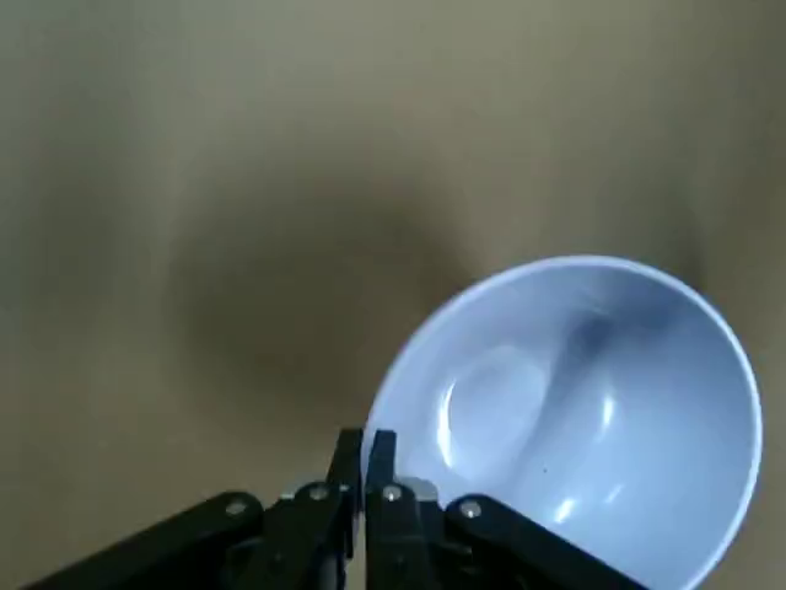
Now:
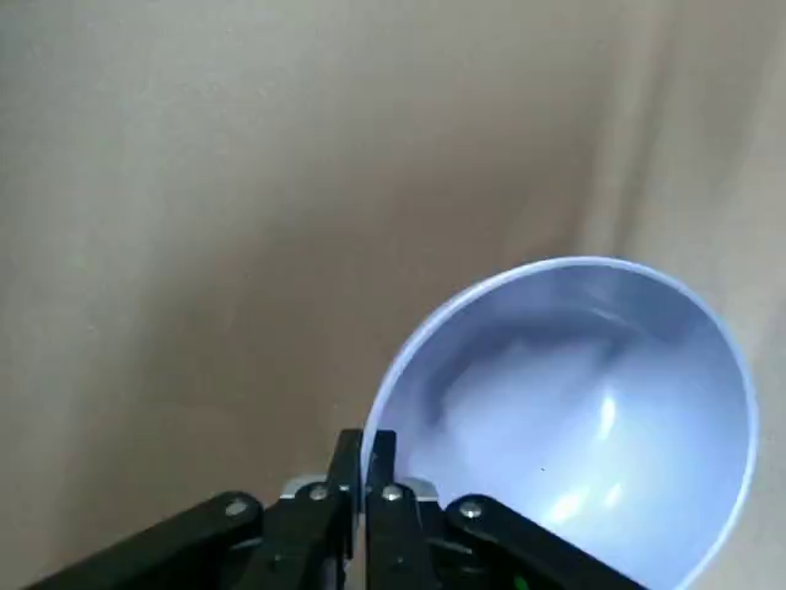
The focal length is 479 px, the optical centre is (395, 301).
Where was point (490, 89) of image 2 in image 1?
[522, 134]
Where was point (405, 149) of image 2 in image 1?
[459, 183]
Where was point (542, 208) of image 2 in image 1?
[562, 225]
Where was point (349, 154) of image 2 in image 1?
[417, 189]
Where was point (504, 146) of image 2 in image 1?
[533, 179]
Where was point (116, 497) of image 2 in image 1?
[237, 466]
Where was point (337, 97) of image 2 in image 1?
[407, 145]
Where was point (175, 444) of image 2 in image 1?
[283, 422]
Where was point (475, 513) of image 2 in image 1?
on the gripper
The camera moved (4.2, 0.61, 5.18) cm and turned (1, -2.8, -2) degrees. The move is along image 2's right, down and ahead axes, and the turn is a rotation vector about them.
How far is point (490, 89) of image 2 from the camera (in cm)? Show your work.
In image 1: (522, 134)
Lens distortion: small
Without the rotation = (522, 134) rotated by (-1, 2.8, 2) degrees = (552, 146)
Disparity in x = 552 − 490 = 62 px
Pixels from centre = 552 − 395 = 157 px
Depth = (focal length × move right − pixels from centre × move ahead) ÷ disparity = (479 × 4.2 − 157 × 5.18) ÷ 62 = (2011.8 − 813.26) ÷ 62 = 1198.54 ÷ 62 = 19.3 cm
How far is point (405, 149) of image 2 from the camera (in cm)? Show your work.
In image 1: (459, 183)
Lens distortion: small
Without the rotation = (459, 183) rotated by (-1, 2.8, 2) degrees = (487, 194)
Disparity in x = 487 − 405 = 82 px
Pixels from centre = 487 − 395 = 92 px
Depth = (focal length × move right − pixels from centre × move ahead) ÷ disparity = (479 × 4.2 − 92 × 5.18) ÷ 82 = (2011.8 − 476.56) ÷ 82 = 1535.24 ÷ 82 = 18.7 cm
